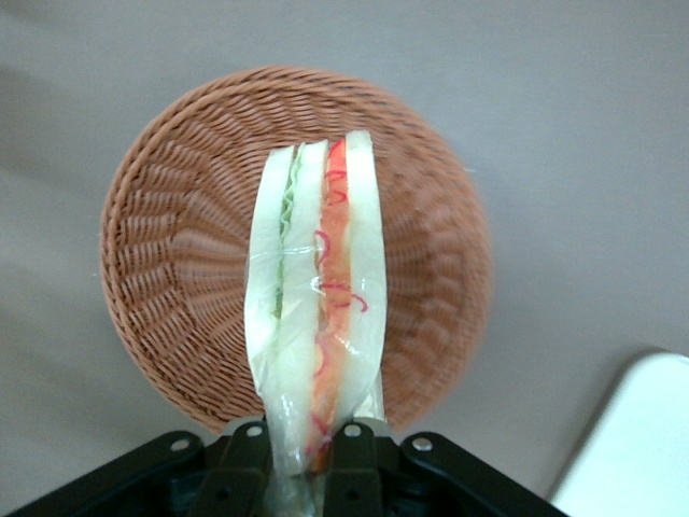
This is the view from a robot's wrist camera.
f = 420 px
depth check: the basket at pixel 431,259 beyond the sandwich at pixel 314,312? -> yes
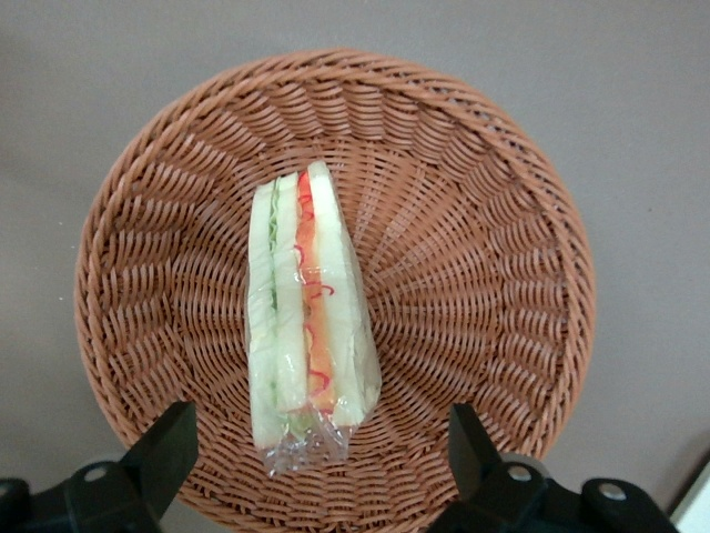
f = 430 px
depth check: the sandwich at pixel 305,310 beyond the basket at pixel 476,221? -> no
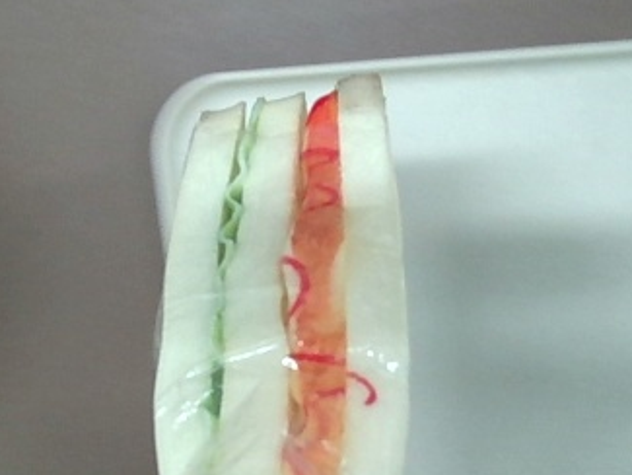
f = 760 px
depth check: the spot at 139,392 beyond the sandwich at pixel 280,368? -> yes
